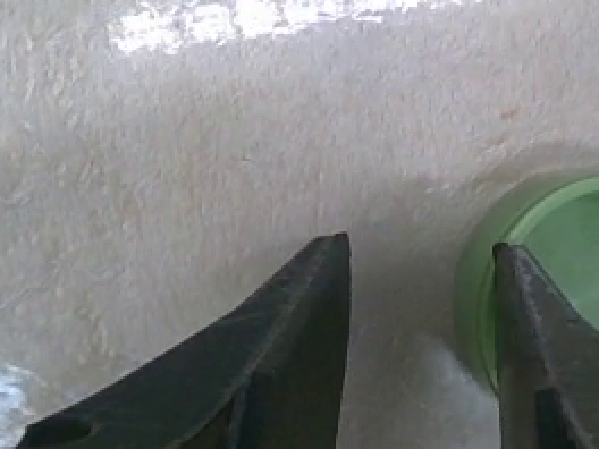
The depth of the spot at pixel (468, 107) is one hundred sixty-one millimetres.
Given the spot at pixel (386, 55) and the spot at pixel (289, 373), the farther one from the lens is the spot at pixel (386, 55).
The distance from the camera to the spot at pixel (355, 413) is one hundred sixty-six millimetres.
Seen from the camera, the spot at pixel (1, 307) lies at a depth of one hundred fifty-seven millimetres.
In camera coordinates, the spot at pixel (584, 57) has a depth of one hundred sixty-two millimetres.
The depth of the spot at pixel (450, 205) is one hundred sixty-three millimetres.
